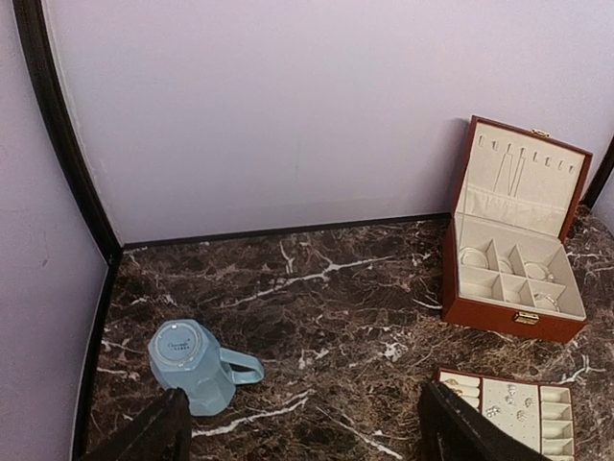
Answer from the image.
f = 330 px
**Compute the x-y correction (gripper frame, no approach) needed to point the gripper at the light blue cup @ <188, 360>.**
Left 105 mm, down 133 mm.

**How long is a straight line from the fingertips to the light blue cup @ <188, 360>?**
220 mm.

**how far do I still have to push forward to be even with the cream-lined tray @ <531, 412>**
115 mm.

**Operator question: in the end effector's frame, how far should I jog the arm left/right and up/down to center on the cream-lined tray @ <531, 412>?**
Right 284 mm, down 235 mm.

